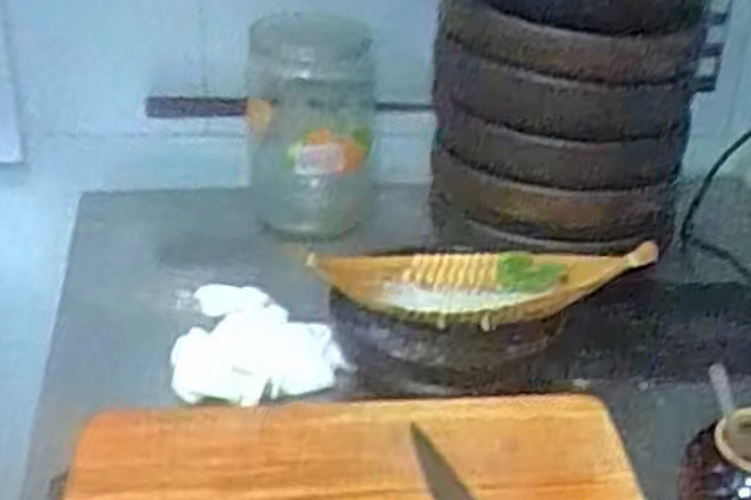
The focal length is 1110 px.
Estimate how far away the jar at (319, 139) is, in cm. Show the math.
Endpoints: (311, 12), (309, 239)
Real span ≈ 23.6 cm
Span in pixels = √((311 − 309)² + (239 − 12)²) = 227 px
Distance = focal length × real span / span in pixels = 1110 × 23.6 / 227 = 115.4 cm
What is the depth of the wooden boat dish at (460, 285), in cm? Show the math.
Endpoints: (304, 264), (659, 255)
Real span ≈ 29.7 cm
Span in pixels = √((659 − 304)² + (264 − 255)²) = 355 px
Distance = focal length × real span / span in pixels = 1110 × 29.7 / 355 = 92.9 cm
